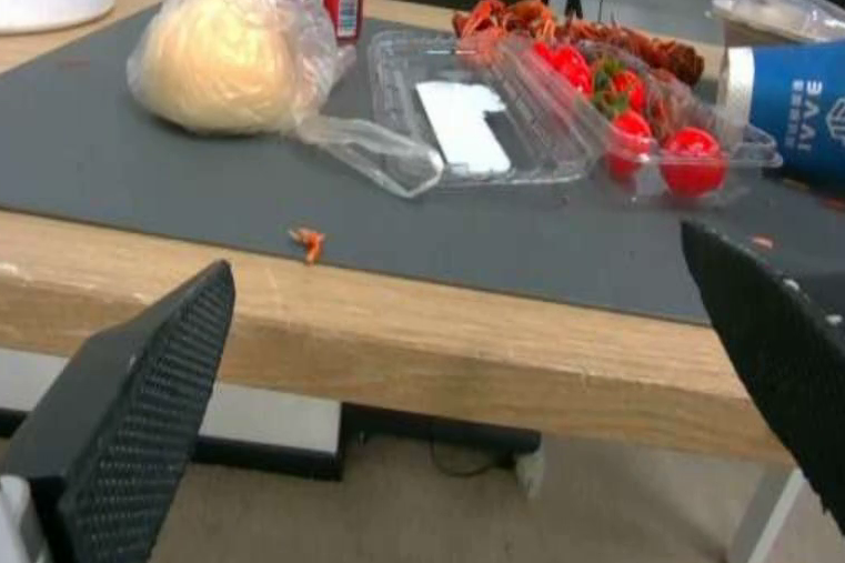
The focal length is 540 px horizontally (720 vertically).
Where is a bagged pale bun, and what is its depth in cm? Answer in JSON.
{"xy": [211, 66], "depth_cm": 25.9}
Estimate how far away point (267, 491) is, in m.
1.09
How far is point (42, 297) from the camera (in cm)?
17.9
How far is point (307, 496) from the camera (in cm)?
109.2
